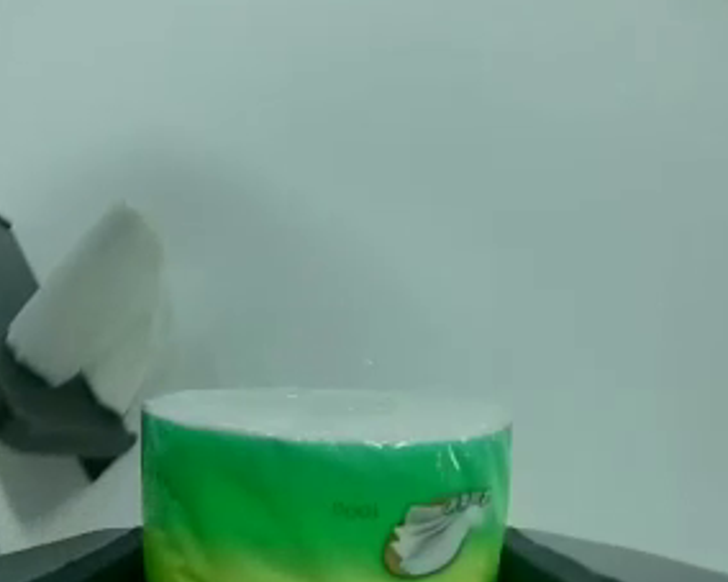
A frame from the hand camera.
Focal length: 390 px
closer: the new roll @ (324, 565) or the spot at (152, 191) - The new roll @ (324, 565)
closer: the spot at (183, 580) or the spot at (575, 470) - The spot at (183, 580)
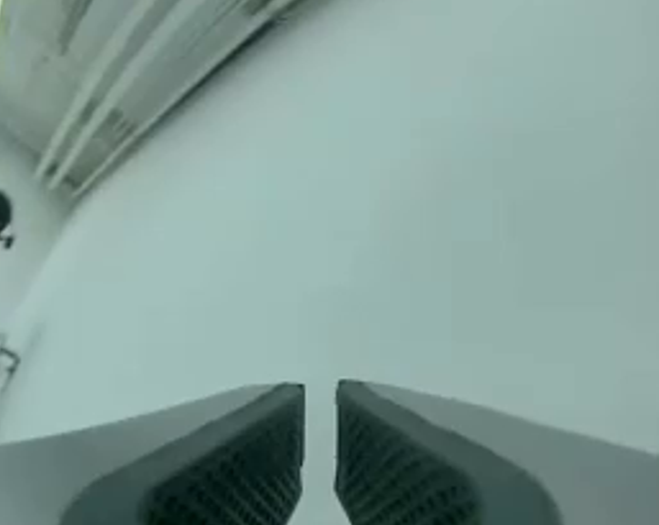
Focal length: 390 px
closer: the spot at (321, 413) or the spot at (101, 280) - The spot at (321, 413)
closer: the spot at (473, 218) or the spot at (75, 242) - The spot at (473, 218)
